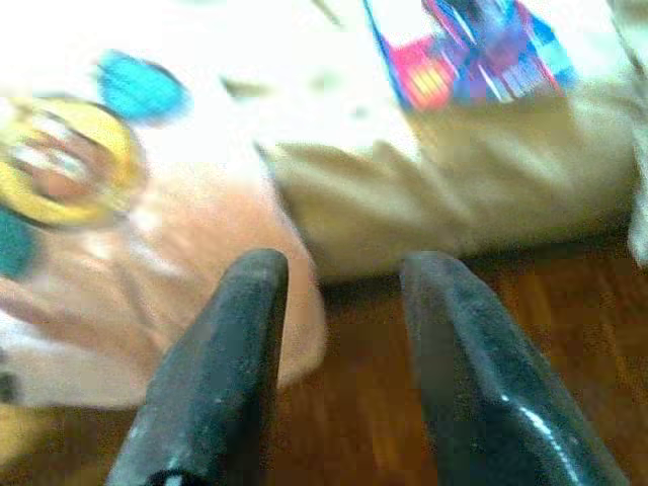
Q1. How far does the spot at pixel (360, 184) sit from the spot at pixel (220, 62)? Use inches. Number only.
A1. 5.0

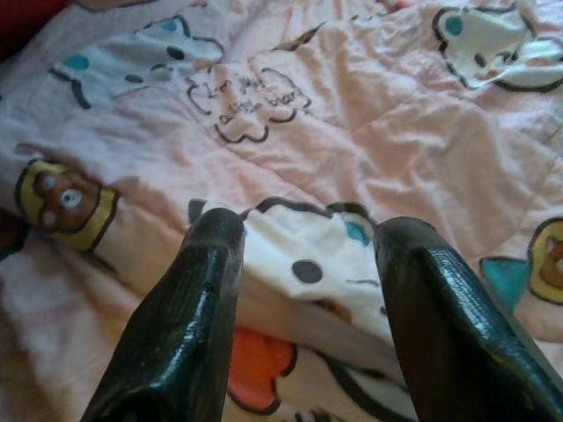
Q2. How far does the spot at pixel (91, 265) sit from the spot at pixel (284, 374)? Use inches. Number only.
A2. 5.8

